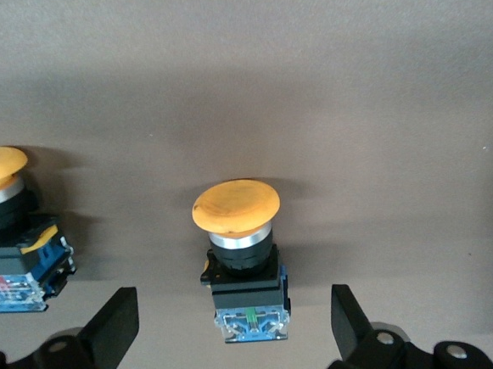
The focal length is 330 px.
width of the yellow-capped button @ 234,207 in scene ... 37 millimetres
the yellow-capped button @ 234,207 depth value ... 138 millimetres
